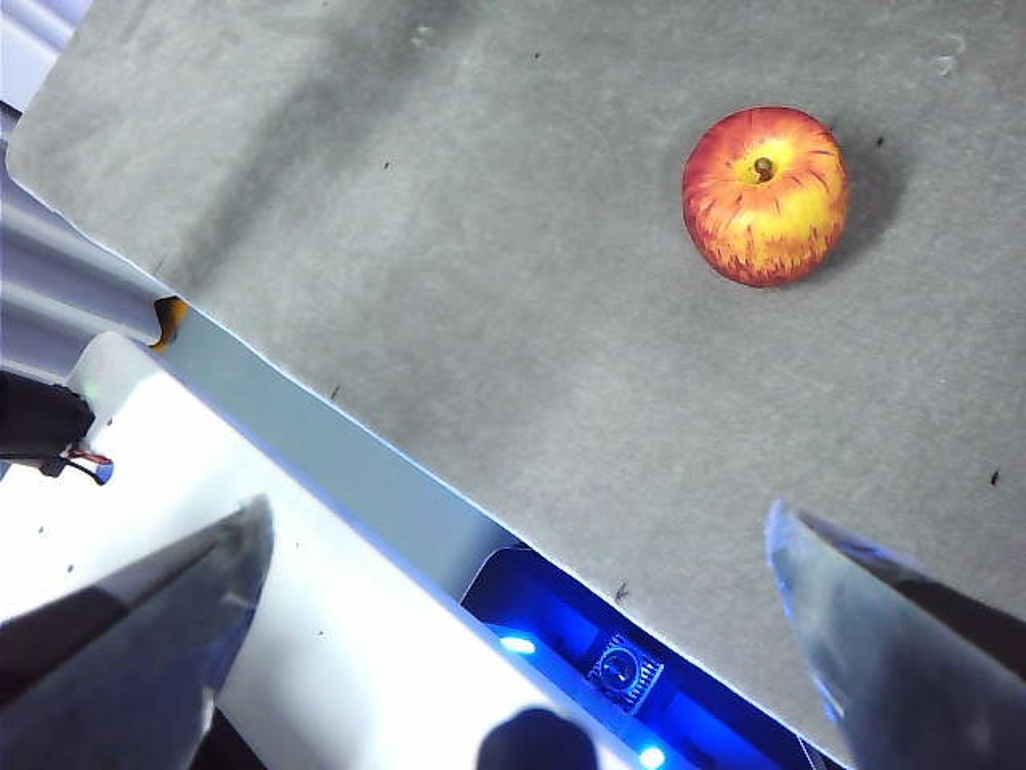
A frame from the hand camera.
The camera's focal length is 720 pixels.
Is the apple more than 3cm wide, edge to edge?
Yes
